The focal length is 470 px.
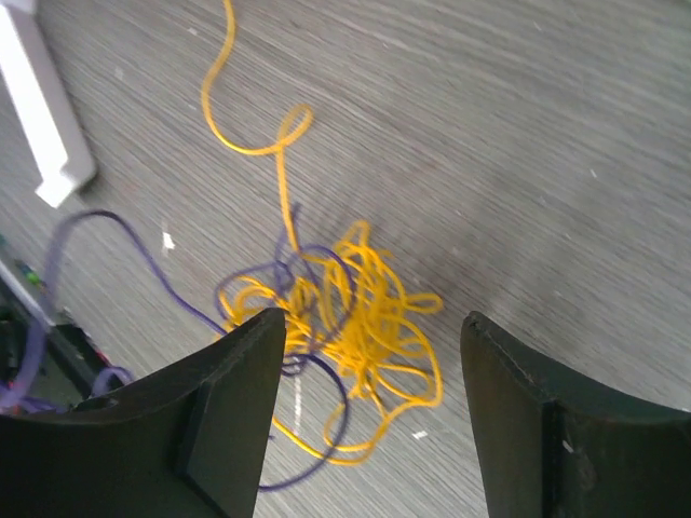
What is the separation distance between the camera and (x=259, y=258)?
0.858ft

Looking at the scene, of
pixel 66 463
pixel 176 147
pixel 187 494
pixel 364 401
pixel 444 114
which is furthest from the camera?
pixel 176 147

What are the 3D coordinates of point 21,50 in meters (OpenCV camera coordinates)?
(-0.227, -0.147, 0.343)

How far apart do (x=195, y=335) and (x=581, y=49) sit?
0.249 m

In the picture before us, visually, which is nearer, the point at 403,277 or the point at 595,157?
the point at 595,157

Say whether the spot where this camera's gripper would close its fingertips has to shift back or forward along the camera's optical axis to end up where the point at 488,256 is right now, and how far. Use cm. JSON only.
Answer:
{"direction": "forward", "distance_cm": 4.8}

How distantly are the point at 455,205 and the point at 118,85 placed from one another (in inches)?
9.86

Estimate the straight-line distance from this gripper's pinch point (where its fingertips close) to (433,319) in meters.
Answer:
0.069

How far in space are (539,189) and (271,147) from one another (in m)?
0.142

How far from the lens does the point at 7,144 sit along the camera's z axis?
395 mm

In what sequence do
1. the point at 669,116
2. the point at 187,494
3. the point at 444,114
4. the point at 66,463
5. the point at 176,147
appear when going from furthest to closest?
the point at 176,147, the point at 444,114, the point at 669,116, the point at 187,494, the point at 66,463

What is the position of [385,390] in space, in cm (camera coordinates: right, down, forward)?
(2.0, 6.3, 22.2)

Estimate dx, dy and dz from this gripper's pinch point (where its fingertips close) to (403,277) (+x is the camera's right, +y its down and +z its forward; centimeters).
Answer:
(1.9, -1.1, 6.8)

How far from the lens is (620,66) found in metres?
0.171

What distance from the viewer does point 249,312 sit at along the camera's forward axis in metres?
0.264

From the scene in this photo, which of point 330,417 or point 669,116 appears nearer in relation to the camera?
point 669,116

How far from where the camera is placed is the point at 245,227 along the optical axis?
0.267 metres

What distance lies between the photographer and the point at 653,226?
0.166 metres

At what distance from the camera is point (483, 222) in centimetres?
19.8

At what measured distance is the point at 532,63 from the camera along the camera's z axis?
18.8 cm

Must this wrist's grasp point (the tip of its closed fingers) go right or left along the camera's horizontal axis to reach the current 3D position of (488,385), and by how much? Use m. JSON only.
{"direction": "right", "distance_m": 0.027}

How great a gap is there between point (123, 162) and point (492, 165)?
24.5cm

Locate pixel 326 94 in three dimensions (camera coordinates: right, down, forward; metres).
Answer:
(-0.009, -0.084, 0.239)

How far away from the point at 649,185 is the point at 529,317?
68 mm

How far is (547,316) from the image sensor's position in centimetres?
18.5

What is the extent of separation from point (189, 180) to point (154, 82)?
0.072 m
